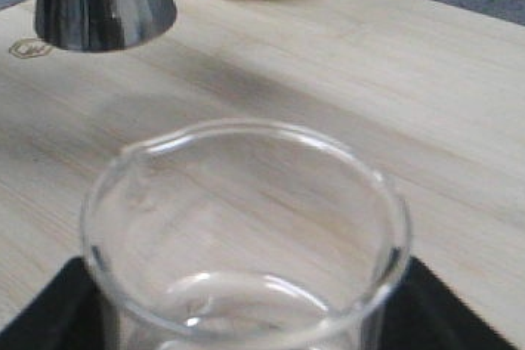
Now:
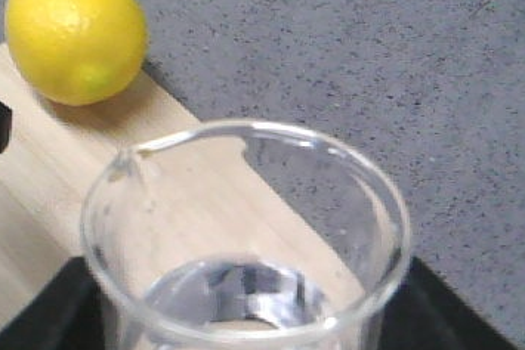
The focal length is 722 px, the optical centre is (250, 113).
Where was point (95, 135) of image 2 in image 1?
[254, 0]
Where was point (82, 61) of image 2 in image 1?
out of view
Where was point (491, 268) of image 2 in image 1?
out of view
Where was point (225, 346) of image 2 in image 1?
moved
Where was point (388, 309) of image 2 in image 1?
on the gripper
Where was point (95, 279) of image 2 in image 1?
on the gripper
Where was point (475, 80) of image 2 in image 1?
out of view
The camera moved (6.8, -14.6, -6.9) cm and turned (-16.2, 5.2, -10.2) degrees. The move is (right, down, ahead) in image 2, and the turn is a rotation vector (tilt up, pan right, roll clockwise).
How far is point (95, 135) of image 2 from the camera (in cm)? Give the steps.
Match in image 1: (254, 0)
Lens distortion: small
Without the rotation = (254, 0) rotated by (16.2, -5.2, 10.2) degrees = (227, -228)
Disparity in y = -228 - 135 = -363 px
Pixels from centre = -228 - 113 = -341 px
Depth = (focal length * move down - pixels from centre * move ahead) / disparity = (722 * (-14.6) - (-341) * (-6.9)) / (-363) = (-10541.2 - 2352.9) / (-363) = -12894.1 / (-363) = 35.5 cm
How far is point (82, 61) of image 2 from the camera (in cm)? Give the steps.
Match in image 1: out of view, so can't triangulate
Depth ~ 32.0 cm
